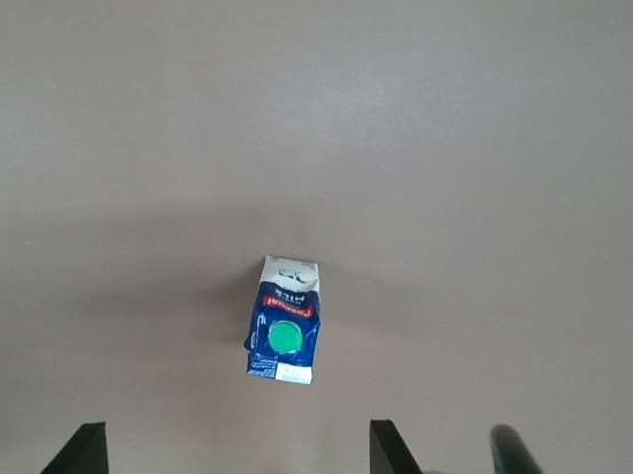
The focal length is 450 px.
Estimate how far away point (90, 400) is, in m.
0.710
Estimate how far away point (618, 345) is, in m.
0.654
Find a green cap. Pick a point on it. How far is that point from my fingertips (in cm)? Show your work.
Where the fingertips would meet: pixel (238, 428), depth ≈ 16.4 cm
Green cap: pixel (284, 333), depth ≈ 45.6 cm
Ahead = object depth - fingertip depth = 45.6 - 16.4 = 29.2 cm
Right of the fingertips ≈ 2.7 cm
Down from the fingertips ≈ 0.9 cm
Straight-line distance = √(ahead² + right² + down²) = √(29.2² + 2.7² + 0.9²) = 29.3 cm
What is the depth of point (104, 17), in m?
0.568
